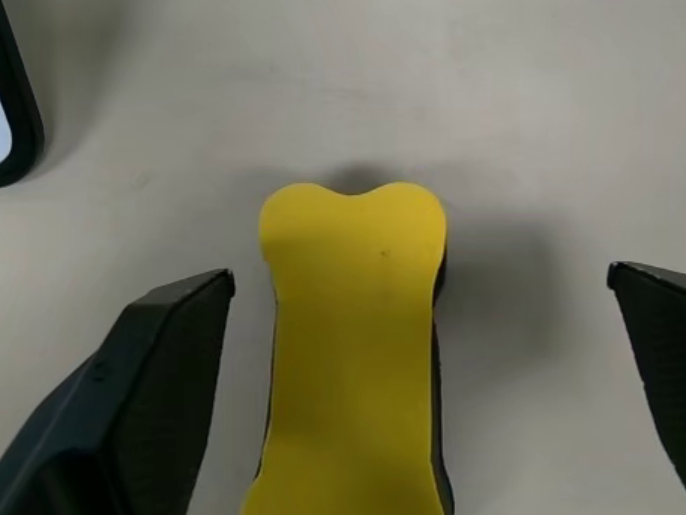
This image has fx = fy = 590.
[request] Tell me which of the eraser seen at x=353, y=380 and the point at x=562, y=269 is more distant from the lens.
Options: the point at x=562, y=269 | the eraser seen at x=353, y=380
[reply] the point at x=562, y=269
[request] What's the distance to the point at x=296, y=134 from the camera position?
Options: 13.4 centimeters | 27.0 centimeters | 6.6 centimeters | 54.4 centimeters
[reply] 13.4 centimeters
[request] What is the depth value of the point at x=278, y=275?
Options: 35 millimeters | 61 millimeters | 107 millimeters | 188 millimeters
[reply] 107 millimeters
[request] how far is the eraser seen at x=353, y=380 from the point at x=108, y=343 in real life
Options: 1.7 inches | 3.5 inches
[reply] 1.7 inches
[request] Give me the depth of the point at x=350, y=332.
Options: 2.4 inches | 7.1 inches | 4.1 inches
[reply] 4.1 inches
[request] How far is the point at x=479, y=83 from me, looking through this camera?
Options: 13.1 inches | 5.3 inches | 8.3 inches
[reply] 5.3 inches
